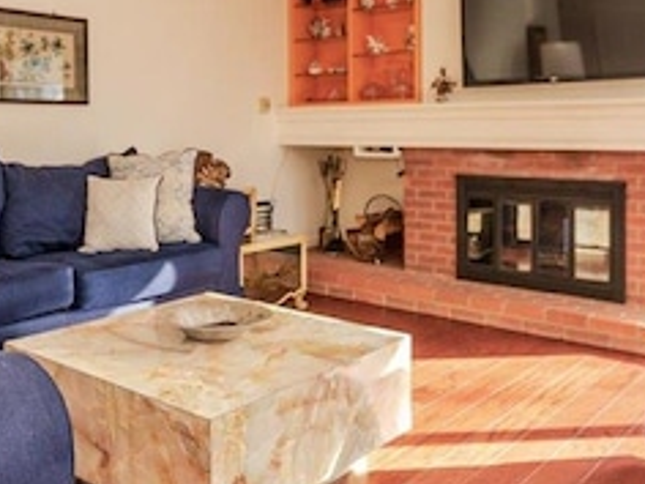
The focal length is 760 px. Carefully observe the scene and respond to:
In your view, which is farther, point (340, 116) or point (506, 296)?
point (340, 116)

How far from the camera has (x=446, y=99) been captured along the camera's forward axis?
4.70 metres

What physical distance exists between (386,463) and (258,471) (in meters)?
0.62

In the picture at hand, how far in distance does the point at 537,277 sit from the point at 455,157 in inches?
31.8

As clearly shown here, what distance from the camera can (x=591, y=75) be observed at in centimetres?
417

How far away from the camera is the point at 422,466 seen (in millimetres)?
2427

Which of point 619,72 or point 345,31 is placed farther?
point 345,31

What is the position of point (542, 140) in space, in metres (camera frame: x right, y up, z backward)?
(1.14, 0.56, -4.16)

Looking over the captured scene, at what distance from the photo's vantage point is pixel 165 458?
1871 millimetres

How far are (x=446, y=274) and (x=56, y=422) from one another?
149 inches

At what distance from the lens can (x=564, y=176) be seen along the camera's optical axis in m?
4.22

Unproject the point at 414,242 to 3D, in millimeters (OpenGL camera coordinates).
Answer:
(527, 29, -4773)

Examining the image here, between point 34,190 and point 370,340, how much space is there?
1814 mm

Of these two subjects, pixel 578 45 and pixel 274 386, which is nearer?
pixel 274 386

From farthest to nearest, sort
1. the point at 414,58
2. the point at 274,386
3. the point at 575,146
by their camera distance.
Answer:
the point at 414,58 → the point at 575,146 → the point at 274,386

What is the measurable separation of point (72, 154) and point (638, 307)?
9.79 feet

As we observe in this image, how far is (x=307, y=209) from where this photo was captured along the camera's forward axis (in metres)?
5.65

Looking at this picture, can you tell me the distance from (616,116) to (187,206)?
7.17 feet

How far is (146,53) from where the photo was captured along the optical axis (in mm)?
4356

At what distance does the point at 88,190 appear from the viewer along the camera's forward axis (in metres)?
3.51

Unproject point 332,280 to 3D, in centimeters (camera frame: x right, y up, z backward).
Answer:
(3, -21, -479)

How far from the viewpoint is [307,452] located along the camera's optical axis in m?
2.08

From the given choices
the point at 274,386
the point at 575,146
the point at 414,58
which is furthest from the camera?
the point at 414,58
